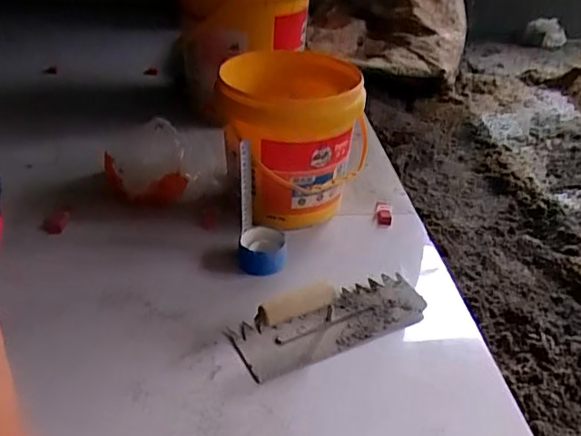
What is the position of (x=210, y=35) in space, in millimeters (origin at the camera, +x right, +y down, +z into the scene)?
(-163, -370, 1110)

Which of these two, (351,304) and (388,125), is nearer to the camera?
(351,304)

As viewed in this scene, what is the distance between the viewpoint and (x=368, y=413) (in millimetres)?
649

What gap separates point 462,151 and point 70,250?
978 mm

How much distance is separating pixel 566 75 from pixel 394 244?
144.2 cm

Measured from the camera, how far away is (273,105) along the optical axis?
834 millimetres

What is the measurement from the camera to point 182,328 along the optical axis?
76.1cm

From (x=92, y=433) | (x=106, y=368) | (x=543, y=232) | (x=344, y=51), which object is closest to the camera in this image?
(x=92, y=433)

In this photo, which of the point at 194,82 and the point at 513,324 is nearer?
the point at 513,324

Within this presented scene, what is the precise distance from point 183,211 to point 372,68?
2.798 ft

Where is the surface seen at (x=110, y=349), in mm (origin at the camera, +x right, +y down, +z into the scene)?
(-237, 173, 720)

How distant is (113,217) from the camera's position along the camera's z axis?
3.095 feet

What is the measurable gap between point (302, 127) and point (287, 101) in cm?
4.7

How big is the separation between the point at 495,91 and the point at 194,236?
56.24 inches

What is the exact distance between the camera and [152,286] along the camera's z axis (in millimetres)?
824

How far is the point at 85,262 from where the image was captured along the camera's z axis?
2.863 feet

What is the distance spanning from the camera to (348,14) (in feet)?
5.293

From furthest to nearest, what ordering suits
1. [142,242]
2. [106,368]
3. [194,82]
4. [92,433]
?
1. [194,82]
2. [142,242]
3. [106,368]
4. [92,433]

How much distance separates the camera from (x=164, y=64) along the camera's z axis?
4.733 ft

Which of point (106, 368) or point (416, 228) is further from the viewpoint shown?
point (416, 228)

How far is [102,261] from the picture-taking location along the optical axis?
872mm

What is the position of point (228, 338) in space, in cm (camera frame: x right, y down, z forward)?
(-8.4, 16.2, 73.7)

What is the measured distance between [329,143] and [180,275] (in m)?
0.312
